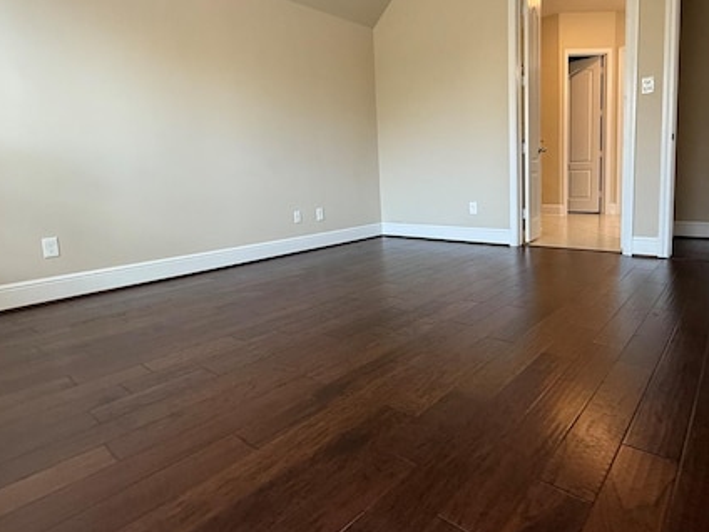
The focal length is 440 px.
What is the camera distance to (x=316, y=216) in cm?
436

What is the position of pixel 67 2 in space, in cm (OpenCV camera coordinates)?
(-181, -168, 274)

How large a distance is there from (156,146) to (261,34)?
1391 mm

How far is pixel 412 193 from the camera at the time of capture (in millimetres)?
4645

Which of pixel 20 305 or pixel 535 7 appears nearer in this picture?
pixel 20 305

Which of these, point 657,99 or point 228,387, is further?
point 657,99

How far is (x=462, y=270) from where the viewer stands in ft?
10.2

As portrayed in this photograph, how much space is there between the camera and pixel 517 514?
3.09ft

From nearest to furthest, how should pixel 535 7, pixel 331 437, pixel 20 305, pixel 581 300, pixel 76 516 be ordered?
pixel 76 516 → pixel 331 437 → pixel 581 300 → pixel 20 305 → pixel 535 7

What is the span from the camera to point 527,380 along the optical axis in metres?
1.48

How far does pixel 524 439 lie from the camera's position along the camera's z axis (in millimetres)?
1185

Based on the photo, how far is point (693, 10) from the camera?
3467 mm

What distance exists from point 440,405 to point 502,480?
1.16ft

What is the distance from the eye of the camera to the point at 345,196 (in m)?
4.59

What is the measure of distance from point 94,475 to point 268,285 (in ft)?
6.30

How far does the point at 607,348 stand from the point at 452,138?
2941 millimetres

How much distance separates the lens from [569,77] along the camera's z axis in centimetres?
582

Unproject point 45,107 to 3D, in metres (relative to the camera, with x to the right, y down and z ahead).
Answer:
(-1.91, -1.00, 2.75)

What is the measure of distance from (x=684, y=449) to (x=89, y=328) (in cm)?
255

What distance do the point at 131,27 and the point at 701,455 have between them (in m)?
3.76

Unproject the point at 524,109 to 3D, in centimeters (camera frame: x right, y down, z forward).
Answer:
(151, -139, 366)

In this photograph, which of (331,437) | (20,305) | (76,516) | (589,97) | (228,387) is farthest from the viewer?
(589,97)

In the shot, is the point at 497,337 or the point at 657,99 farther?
the point at 657,99
